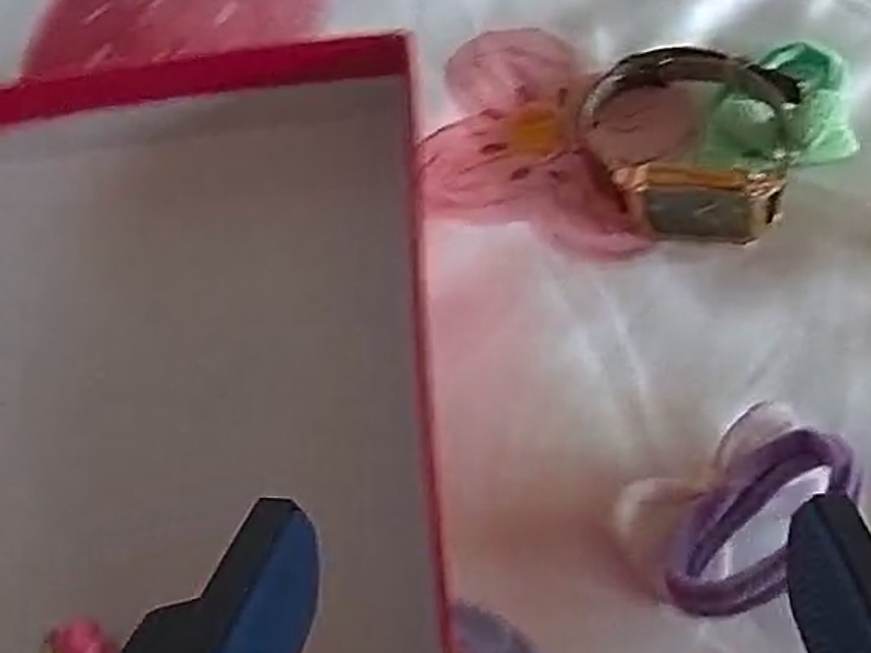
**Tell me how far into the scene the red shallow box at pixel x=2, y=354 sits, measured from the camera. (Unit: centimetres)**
21.0 cm

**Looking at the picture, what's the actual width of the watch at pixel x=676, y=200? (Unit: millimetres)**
60 mm

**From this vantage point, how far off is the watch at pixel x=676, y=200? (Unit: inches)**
9.4 in

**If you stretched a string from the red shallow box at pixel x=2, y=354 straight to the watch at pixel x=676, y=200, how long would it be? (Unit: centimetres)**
17.7 cm

